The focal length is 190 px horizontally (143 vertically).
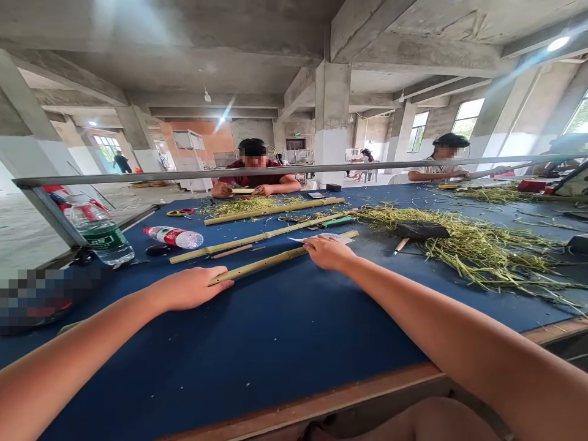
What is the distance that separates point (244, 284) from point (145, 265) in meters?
0.294

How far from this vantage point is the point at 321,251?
419 millimetres

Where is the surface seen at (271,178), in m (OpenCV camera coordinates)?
(-0.172, -0.432, 1.468)

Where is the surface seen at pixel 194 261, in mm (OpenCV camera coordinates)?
(-253, 141, 497)

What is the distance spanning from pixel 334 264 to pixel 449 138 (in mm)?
1993

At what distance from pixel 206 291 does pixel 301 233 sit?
1.158 ft

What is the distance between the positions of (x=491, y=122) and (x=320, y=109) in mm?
4174

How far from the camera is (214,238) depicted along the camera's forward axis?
623 mm

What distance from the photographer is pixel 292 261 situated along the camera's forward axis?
0.464 m

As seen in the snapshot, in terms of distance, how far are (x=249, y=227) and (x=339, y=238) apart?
1.107 feet

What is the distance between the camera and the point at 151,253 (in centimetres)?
52.7

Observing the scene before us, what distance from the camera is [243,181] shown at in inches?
53.95

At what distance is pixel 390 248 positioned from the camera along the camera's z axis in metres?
0.511

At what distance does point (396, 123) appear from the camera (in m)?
7.319

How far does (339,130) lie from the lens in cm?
372.3

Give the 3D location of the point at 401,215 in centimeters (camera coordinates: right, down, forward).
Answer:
(39.8, -2.5, 70.7)

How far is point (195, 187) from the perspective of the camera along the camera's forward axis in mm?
5289

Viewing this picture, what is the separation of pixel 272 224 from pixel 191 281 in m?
0.420
